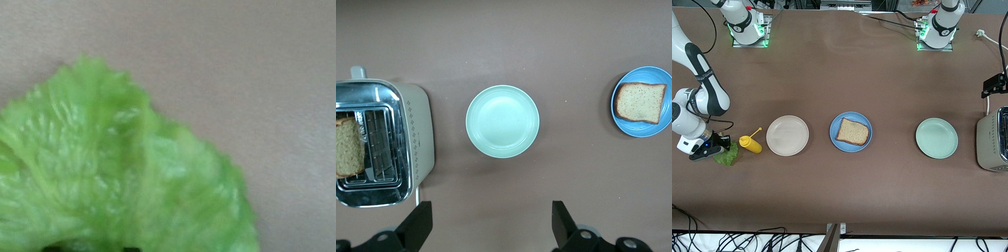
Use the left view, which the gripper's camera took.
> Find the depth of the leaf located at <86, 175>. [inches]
The depth is 5.5 in.
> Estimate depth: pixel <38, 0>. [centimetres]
Roughly 16.0 cm from the viewpoint.
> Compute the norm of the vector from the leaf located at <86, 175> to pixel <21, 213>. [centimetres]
About 2.5 cm, straight-line.
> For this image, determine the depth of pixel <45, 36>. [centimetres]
Roughly 16.0 cm from the viewpoint.
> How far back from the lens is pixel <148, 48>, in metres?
It's about 0.166 m away.
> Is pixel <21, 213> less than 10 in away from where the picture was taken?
yes
